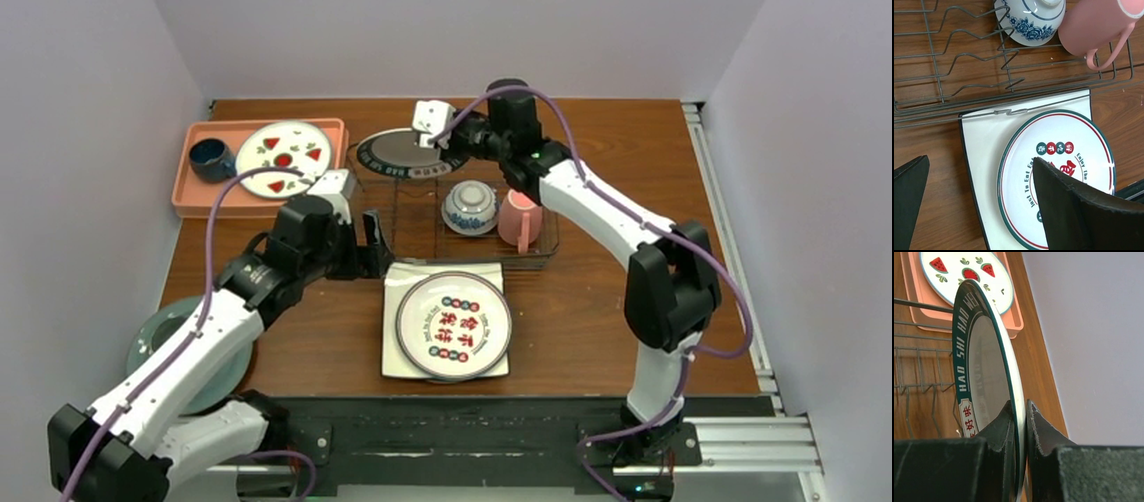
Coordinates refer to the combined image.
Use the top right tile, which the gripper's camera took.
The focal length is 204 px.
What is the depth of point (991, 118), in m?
0.256
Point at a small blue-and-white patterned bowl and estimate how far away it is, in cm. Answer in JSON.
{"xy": [1032, 18], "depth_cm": 28.5}
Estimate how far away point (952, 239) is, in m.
0.306
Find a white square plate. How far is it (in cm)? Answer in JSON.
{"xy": [983, 146], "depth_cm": 25.3}
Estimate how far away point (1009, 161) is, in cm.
26.5
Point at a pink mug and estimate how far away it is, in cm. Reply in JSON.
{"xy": [1091, 26], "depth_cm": 29.7}
